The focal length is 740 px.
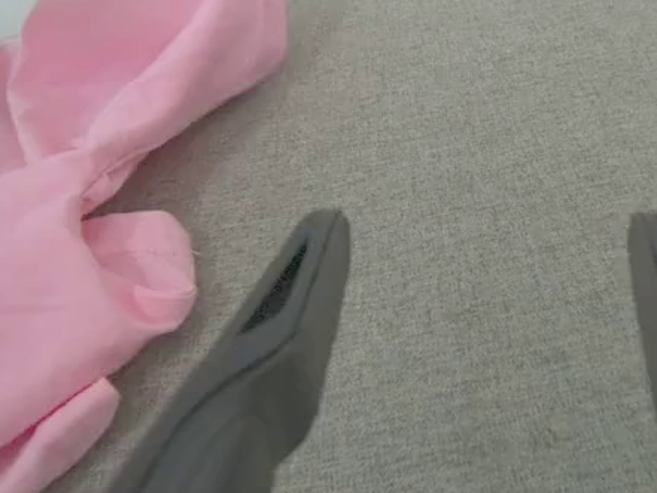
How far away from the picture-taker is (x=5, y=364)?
0.213 meters

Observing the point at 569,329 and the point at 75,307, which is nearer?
the point at 569,329

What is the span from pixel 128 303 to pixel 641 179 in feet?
0.513

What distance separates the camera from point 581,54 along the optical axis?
10.77 inches

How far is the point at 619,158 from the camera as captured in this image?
228 mm

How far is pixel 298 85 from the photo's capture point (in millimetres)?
307

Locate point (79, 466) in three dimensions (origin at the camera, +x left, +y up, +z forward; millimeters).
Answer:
(61, -55, 214)

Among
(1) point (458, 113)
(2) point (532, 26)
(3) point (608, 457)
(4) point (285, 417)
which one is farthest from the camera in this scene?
(2) point (532, 26)

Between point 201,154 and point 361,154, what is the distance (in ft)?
0.205

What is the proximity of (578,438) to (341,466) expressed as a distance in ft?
0.189

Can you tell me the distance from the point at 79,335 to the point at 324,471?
7.6cm

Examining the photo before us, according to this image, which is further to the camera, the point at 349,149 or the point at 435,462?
the point at 349,149

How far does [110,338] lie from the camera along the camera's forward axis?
8.62 inches

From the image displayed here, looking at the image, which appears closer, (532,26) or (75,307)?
(75,307)

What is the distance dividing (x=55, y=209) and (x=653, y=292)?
18.7cm

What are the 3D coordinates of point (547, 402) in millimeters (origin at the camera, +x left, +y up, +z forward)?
(-54, -39, 182)

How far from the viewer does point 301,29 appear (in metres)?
0.347

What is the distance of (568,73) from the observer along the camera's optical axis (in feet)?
0.871

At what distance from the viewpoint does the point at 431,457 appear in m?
0.184

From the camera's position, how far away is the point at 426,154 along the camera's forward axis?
25.5 cm

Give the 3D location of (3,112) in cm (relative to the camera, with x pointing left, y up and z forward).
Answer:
(12.7, 5.5, 32.0)

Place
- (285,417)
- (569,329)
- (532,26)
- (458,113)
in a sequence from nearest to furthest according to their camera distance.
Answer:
(285,417), (569,329), (458,113), (532,26)

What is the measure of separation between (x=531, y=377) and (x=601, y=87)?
12.4 centimetres
